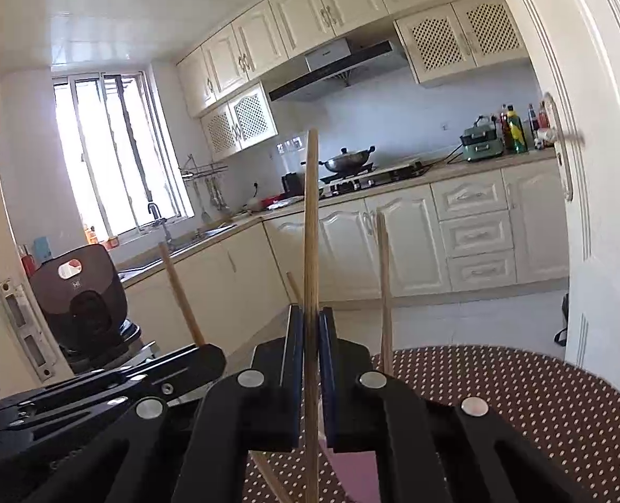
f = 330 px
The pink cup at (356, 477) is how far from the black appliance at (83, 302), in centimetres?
~80.1 centimetres.

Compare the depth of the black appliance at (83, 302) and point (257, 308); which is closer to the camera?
The black appliance at (83, 302).

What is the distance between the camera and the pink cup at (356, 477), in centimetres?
~21.7 centimetres.

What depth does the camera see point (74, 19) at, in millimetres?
~1120 millimetres.

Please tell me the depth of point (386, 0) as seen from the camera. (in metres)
~1.415 metres.

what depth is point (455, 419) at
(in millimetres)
~69 millimetres.

